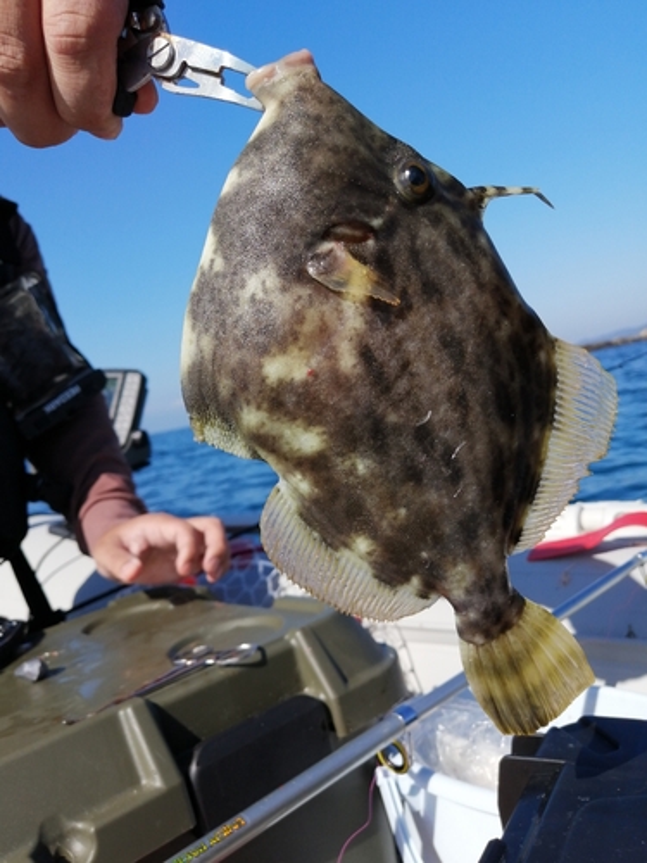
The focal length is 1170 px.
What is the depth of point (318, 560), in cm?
46.7
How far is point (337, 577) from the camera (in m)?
0.468
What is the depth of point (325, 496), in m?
0.451
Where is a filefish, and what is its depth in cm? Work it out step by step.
Position in the image: (389, 384)
Edge pixels: (254, 73), (539, 725)
Span in the image = sqrt((539 - 254)^2 + (725 - 73)^2) = 712 px
Physical span: about 27.1 cm
Distance = focal length * physical span / span in the image = 1170 * 27.1 / 712 = 44.5 cm
